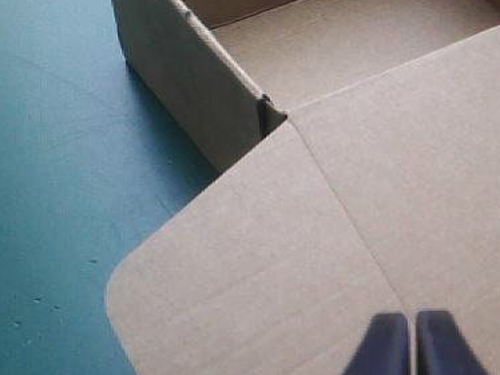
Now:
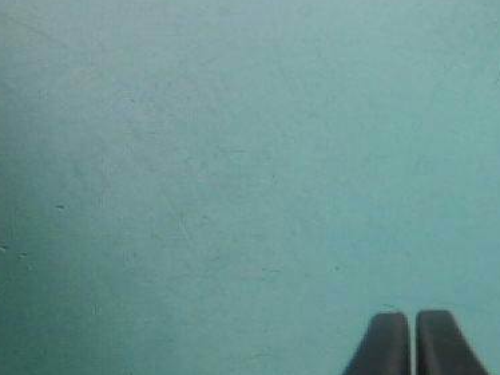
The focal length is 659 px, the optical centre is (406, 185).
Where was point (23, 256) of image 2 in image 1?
[55, 309]
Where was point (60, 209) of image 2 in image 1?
[93, 264]
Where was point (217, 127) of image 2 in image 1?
hidden
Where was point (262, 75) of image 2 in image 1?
hidden
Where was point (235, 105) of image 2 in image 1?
hidden
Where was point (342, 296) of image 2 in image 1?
hidden
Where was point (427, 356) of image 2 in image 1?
on the gripper
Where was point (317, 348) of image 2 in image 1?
out of view
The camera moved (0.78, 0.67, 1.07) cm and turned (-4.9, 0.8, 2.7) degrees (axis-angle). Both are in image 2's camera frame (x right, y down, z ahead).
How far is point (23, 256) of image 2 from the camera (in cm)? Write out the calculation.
Match in image 1: (55, 309)
Lens distortion: small
Corrected for the turn = (55, 309) rotated by (4.9, -0.8, -2.7) degrees = (53, 269)
Parallax in x = 53 - 23 = 30 px
Pixels from centre = 53 - 406 = -353 px
Depth = (focal length * move right - pixels from centre * move ahead) / parallax = (659 * 0.78 - (-353) * 1.07) / 30 = (514.02 - (-377.71)) / 30 = 891.73 / 30 = 29.7 cm
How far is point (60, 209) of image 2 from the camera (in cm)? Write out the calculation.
Match in image 1: (93, 264)
Lens distortion: small
Corrected for the turn = (93, 264) rotated by (4.9, -0.8, -2.7) degrees = (87, 222)
Parallax in x = 87 - 60 = 27 px
Pixels from centre = 87 - 406 = -319 px
Depth = (focal length * move right - pixels from centre * move ahead) / parallax = (659 * 0.78 - (-319) * 1.07) / 27 = (514.02 - (-341.33)) / 27 = 855.35 / 27 = 31.7 cm
